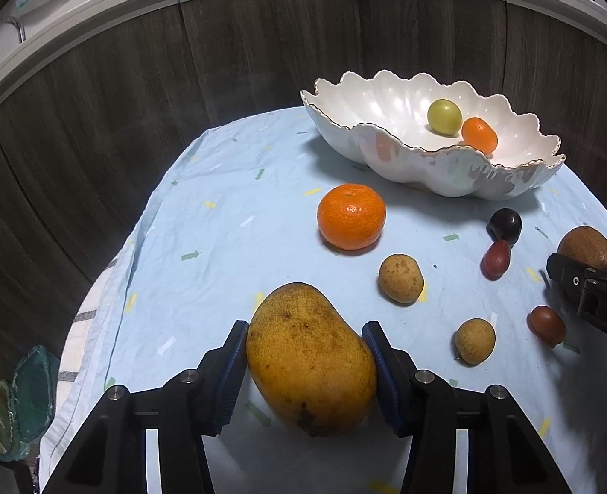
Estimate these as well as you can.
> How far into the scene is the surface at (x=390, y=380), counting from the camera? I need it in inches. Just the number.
2.9
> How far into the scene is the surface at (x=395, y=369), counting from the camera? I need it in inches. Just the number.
3.0
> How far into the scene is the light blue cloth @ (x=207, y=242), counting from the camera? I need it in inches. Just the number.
7.5
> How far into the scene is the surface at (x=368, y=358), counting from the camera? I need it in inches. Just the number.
3.5
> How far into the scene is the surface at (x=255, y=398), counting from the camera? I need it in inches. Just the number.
4.4
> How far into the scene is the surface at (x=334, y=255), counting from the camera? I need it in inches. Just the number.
6.8
